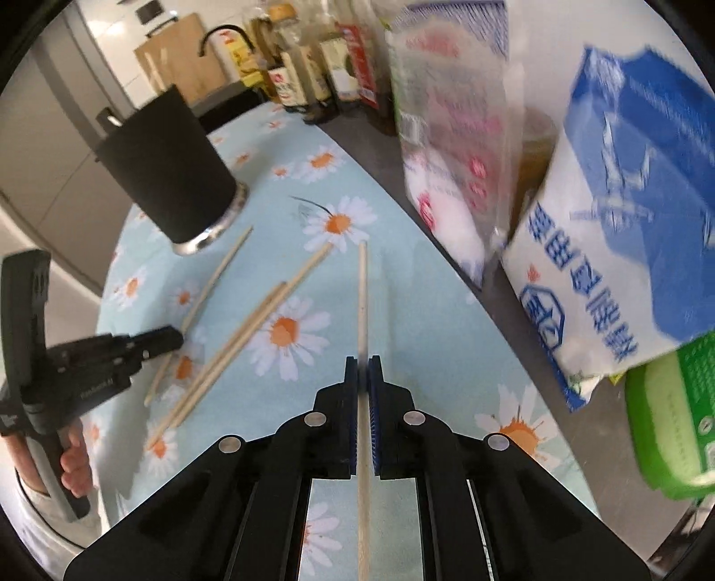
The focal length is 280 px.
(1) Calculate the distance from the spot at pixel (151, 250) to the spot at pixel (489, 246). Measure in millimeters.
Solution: Close to 391 mm.
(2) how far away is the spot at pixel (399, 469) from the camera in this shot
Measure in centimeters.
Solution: 6.7 cm.
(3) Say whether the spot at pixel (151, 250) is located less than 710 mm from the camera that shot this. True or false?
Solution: True.
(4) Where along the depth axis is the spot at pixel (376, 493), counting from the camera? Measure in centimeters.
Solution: It's 12.1 cm away.
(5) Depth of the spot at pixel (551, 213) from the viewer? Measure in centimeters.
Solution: It's about 9.9 cm away.
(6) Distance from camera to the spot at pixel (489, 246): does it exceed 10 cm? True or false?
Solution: True.
